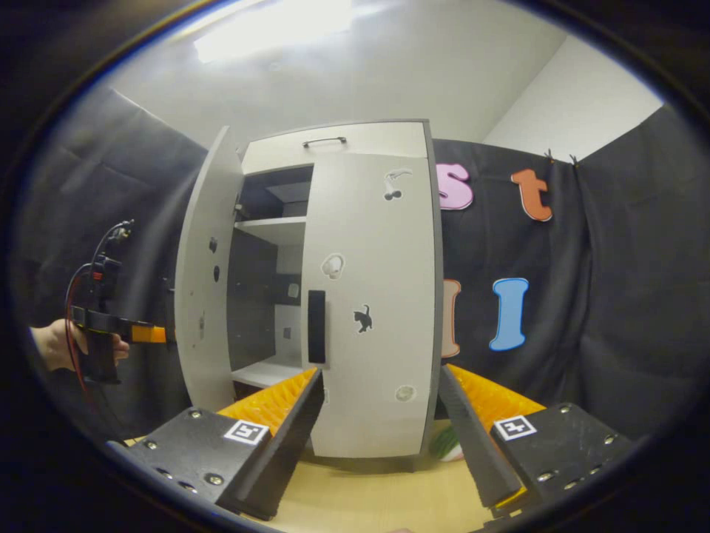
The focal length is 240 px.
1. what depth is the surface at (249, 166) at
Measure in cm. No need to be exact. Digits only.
58
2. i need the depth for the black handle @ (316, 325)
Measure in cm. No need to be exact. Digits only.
43
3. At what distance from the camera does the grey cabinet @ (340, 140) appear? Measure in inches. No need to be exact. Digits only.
21
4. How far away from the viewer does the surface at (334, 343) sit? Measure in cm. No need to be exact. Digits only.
45
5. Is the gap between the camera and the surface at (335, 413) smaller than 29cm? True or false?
False.
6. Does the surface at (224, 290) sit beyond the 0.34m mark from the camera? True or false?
True.
